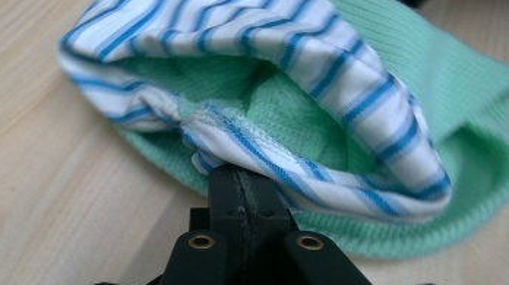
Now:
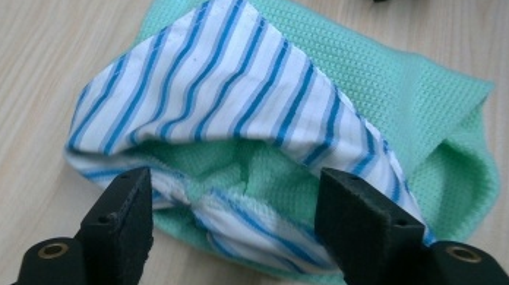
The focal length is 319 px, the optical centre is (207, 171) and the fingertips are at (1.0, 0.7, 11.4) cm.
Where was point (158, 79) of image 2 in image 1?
[174, 1]
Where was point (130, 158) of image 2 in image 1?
[127, 75]
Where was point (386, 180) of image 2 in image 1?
[403, 116]
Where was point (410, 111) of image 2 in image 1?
[435, 80]
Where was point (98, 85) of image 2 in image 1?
out of view
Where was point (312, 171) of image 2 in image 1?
[322, 103]
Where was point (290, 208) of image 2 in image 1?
[293, 145]
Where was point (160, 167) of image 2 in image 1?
[156, 85]
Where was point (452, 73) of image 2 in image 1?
[481, 55]
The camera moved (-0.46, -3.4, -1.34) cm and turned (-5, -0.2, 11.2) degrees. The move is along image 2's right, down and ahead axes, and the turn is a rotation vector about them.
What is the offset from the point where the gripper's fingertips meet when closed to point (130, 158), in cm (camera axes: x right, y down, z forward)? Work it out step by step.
Match in image 1: (127, 75)
Lens distortion: small
Corrected for the turn = (127, 75) rotated by (5, 0.2, -11.2) degrees = (106, 62)
Parallax in y = 62 - 158 = -96 px
Pixels from centre = 62 - 171 = -109 px
Depth = (focal length · move down - pixels from centre · move ahead) / parallax = (319 · (-3.4) - (-109) · (-1.34)) / (-96) = (-1084.6 - 146.06) / (-96) = -1230.66 / (-96) = 12.8 cm
Right of the camera = (x - centre x) · depth / focal length = (130 - 207) · 12.8 / 319 = -3.1 cm
Down from the camera = (y - centre y) · depth / focal length = (158 - 171) · 12.8 / 319 = -0.5 cm
Offset = (right, down, depth) - fingertips = (-3.1, -0.5, 12.8) - (1.0, 0.7, 11.4) = (-4.1, -1.2, 1.4) cm
Would closing now pinch that exact spot? no
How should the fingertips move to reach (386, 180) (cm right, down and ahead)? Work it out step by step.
Match in image 1: (403, 116)
Lens distortion: small
Corrected for the turn = (403, 116) rotated by (5, 0.2, -11.2) degrees = (392, 48)
Parallax in y = 48 - 180 = -132 px
Pixels from centre = 48 - 171 = -123 px
Depth = (focal length · move down - pixels from centre · move ahead) / parallax = (319 · (-3.4) - (-123) · (-1.34)) / (-132) = (-1084.6 - 164.82) / (-132) = -1249.42 / (-132) = 9.5 cm
Right of the camera = (x - centre x) · depth / focal length = (386 - 207) · 9.5 / 319 = 5.3 cm
Down from the camera = (y - centre y) · depth / focal length = (180 - 171) · 9.5 / 319 = 0.3 cm
Offset = (right, down, depth) - fingertips = (5.3, 0.3, 9.5) - (1.0, 0.7, 11.4) = (4.3, -0.4, -1.9) cm
Would closing now pinch that exact spot? maybe
